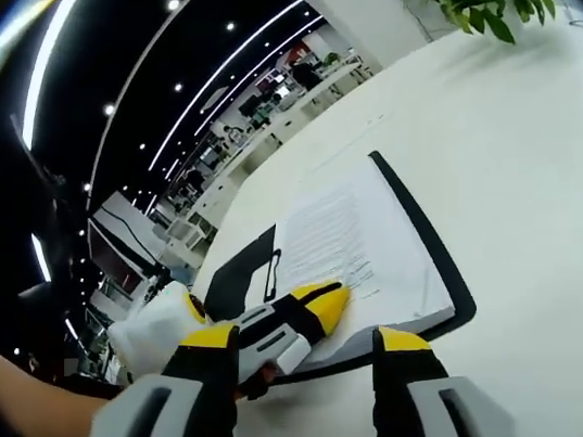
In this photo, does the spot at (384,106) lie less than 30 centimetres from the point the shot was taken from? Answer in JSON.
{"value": false}
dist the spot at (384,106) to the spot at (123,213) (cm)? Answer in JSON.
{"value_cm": 520.3}
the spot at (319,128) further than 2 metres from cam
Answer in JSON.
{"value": false}
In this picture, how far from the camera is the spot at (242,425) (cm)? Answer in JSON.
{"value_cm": 17.5}
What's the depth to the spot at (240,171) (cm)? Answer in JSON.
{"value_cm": 295.3}
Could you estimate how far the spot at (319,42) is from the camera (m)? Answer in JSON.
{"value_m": 5.169}
